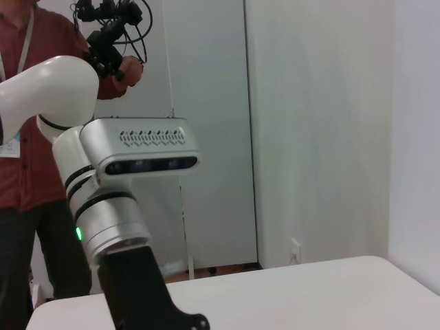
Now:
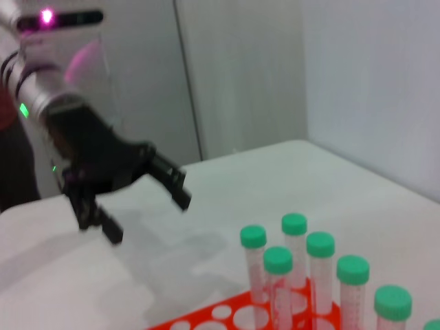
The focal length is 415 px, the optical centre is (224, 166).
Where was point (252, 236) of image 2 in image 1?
out of view
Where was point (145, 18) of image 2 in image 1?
[217, 98]
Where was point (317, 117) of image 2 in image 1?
[402, 235]
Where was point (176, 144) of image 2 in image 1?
[232, 222]
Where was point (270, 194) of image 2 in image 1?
out of view
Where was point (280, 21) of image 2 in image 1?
[357, 117]
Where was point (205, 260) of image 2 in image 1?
out of view
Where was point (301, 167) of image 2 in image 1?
[381, 297]
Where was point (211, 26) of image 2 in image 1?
[281, 111]
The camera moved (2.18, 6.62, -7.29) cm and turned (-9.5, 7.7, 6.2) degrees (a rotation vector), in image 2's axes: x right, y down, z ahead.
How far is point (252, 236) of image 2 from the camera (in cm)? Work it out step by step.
In image 1: out of view, so can't triangulate
Depth ≈ 32.9 cm
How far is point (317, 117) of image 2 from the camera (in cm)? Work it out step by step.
In image 1: (402, 235)
Lens distortion: small
Without the rotation = (402, 235) rotated by (9.5, -7.7, -6.2) degrees = (340, 148)
Disparity in y = 148 - 117 = 31 px
Pixels from centre = 148 - 166 = -18 px
Depth = (focal length · move down - pixels from centre · move ahead) / disparity = (415 · 6.62 - (-18) · (-7.29)) / 31 = (2747.3 - 131.22) / 31 = 2616.08 / 31 = 84.4 cm
